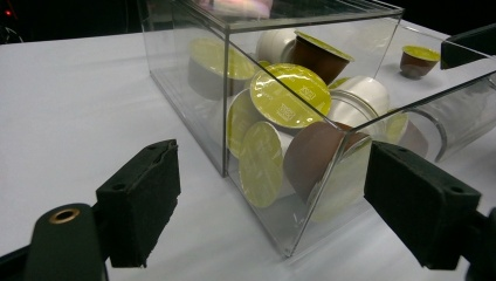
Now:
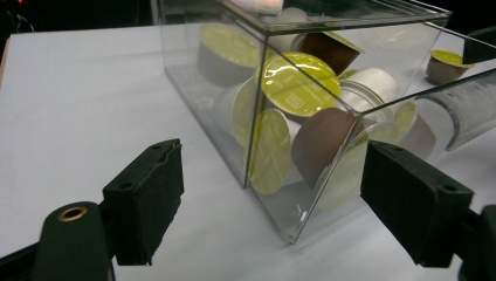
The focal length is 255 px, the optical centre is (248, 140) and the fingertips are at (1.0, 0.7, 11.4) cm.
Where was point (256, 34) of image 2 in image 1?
[222, 36]
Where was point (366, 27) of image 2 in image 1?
[327, 23]
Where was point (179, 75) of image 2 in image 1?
[164, 79]
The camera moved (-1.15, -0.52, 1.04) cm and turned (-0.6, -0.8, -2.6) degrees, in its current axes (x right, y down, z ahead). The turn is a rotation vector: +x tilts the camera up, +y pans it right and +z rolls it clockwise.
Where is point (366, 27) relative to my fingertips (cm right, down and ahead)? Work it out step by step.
Match in image 1: (327, 23)
Lens distortion: small
Without the rotation = (327, 23) rotated by (0.6, 0.8, 2.6) degrees = (337, 23)
Disparity in x = 337 - 366 = -29 px
Pixels from centre = 337 - 248 = 89 px
Depth = (focal length * move right - pixels from centre * move ahead) / disparity = (255 * (-1.15) - 89 * 1.04) / (-29) = (-293.25 - 92.56) / (-29) = -385.81 / (-29) = 13.3 cm
Right of the camera = (x - centre x) * depth / focal length = (366 - 248) * 13.3 / 255 = 6.2 cm
Down from the camera = (y - centre y) * depth / focal length = (27 - 140) * 13.3 / 255 = -5.9 cm
Offset = (right, down, depth) - fingertips = (6.2, -5.9, 13.3) - (1.0, 0.7, 11.4) = (5.2, -6.6, 1.9) cm
Between the fingers? no
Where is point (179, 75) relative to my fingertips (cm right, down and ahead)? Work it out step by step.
Match in image 1: (164, 79)
Lens distortion: small
Without the rotation = (164, 79) rotated by (0.6, 0.8, 2.6) degrees = (171, 73)
Disparity in x = 171 - 179 = -8 px, too small to triangulate
Depth ≈ 24.7 cm
Right of the camera = (x - centre x) * depth / focal length = (179 - 248) * 24.7 / 255 = -6.7 cm
Down from the camera = (y - centre y) * depth / focal length = (75 - 140) * 24.7 / 255 = -6.3 cm
Offset = (right, down, depth) - fingertips = (-6.7, -6.3, 24.7) - (1.0, 0.7, 11.4) = (-7.7, -7.0, 13.3) cm
Between the fingers? no
